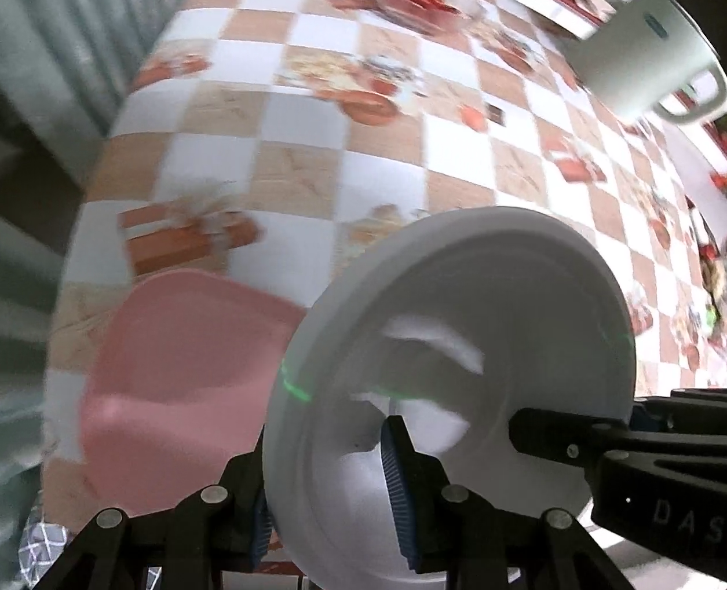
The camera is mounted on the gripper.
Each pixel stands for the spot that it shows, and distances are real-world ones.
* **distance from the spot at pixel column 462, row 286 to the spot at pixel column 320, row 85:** 229 mm
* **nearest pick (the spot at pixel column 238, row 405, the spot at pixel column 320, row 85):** the spot at pixel column 238, row 405
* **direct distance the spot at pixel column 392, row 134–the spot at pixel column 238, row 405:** 221 mm
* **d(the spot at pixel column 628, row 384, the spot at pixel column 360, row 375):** 99 mm
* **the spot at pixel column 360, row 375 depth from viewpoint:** 113 mm
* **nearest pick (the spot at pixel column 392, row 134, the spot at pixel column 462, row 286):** the spot at pixel column 462, row 286
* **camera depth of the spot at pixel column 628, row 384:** 101 mm
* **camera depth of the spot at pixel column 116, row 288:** 190 mm
